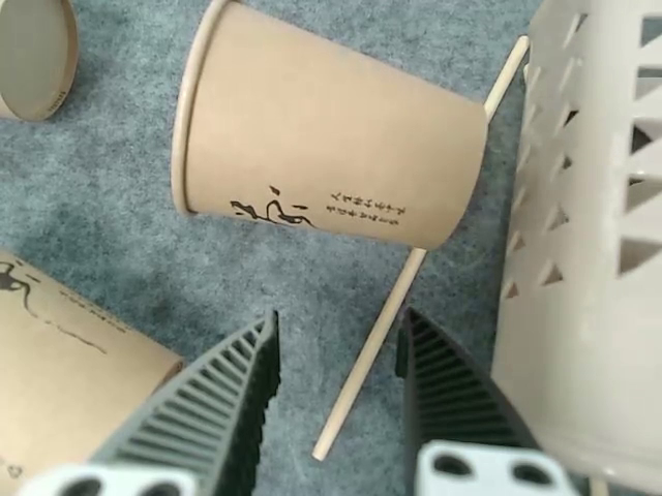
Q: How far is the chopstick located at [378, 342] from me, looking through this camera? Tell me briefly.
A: 17.8 cm from the camera.
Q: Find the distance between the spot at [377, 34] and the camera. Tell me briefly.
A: 21.2 cm or so.
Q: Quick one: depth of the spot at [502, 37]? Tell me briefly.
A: I'd say 21.3 cm.
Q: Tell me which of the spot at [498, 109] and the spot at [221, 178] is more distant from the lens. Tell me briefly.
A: Probably the spot at [498, 109].
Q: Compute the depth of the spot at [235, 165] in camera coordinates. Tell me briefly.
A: Depth: 13.3 cm.
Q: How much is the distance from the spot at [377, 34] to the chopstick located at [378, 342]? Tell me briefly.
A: That's roughly 13.7 cm.
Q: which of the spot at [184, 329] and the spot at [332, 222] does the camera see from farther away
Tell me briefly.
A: The spot at [184, 329] is the more distant one.
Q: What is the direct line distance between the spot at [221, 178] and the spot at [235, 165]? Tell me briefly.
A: Looks like 0.6 cm.
